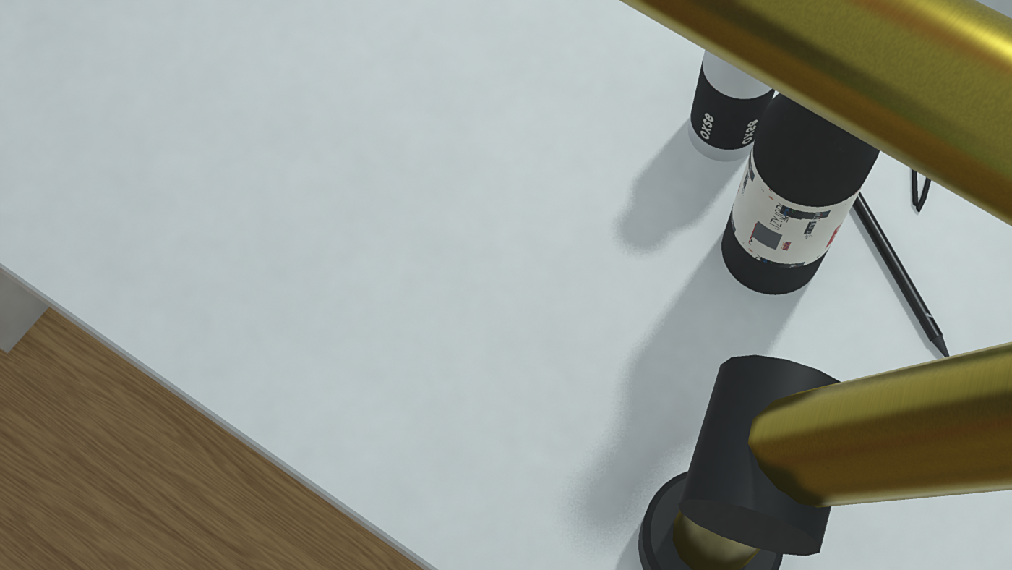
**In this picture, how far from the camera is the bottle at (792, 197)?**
59 centimeters

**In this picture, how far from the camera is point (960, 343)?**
69 centimeters

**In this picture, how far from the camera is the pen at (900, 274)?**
70 centimeters

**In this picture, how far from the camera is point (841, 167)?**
57 centimeters

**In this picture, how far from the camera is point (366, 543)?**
153 centimeters

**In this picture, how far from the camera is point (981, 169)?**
28 centimeters

